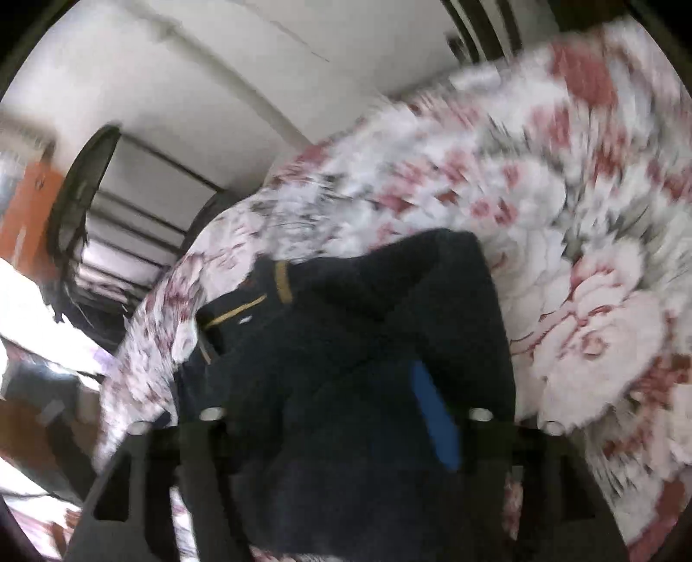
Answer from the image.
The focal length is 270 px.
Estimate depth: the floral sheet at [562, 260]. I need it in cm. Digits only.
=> 10.6
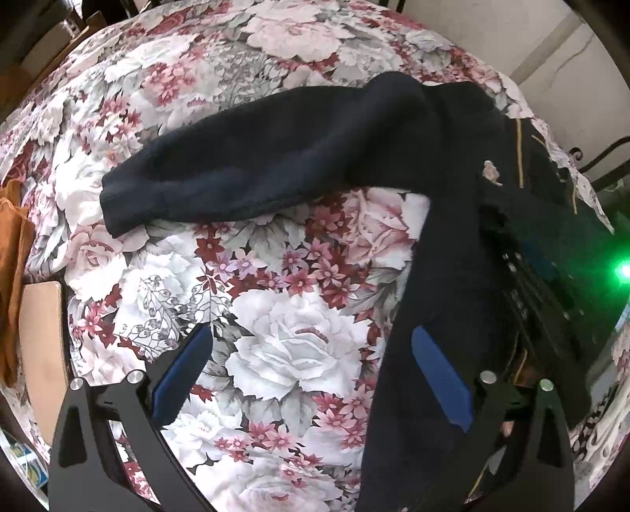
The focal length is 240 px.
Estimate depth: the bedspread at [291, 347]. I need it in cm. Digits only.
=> 15.8
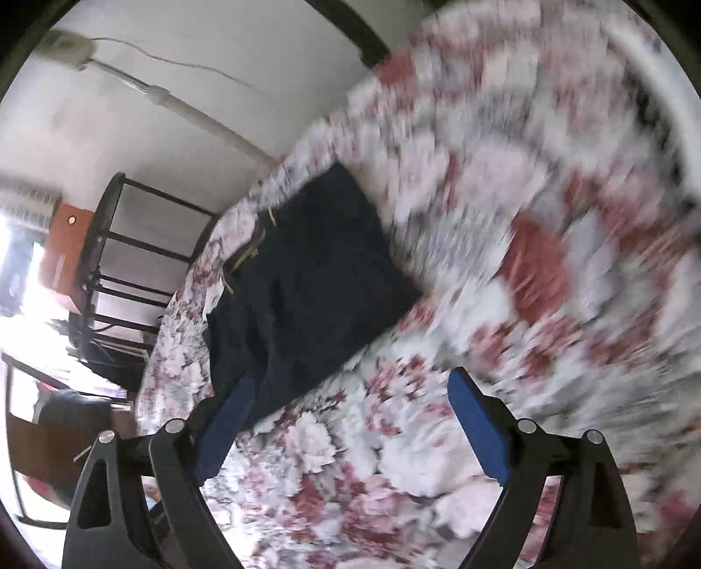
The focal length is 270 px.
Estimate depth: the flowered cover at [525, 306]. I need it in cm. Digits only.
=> 15.2
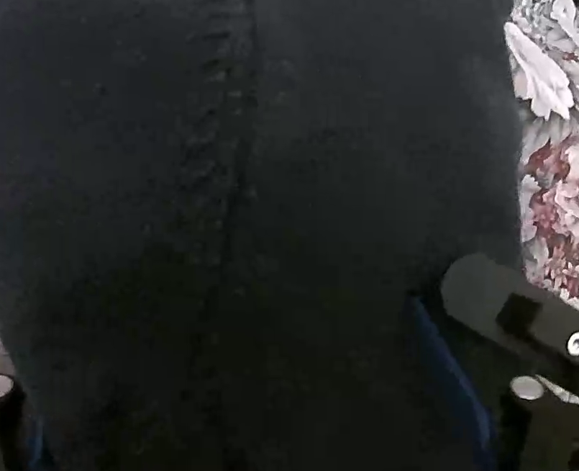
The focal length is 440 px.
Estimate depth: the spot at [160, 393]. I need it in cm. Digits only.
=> 8.4
